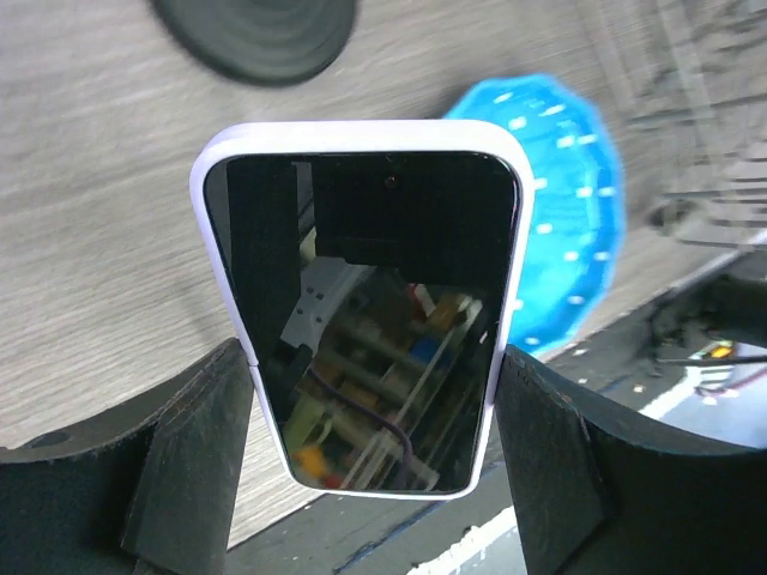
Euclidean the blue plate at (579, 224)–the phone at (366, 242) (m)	0.295
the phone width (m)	0.075
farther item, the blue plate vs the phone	blue plate
